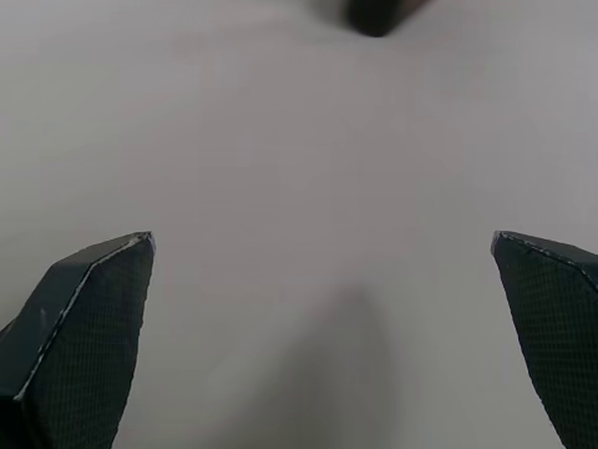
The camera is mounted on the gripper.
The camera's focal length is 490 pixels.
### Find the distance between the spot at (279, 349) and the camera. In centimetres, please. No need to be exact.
11 centimetres

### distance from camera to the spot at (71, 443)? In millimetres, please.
63 millimetres

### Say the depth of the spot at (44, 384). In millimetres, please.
58 millimetres

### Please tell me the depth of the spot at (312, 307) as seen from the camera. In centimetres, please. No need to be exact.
12 centimetres

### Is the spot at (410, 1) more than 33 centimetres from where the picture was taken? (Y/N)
N

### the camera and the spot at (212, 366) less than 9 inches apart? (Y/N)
Y

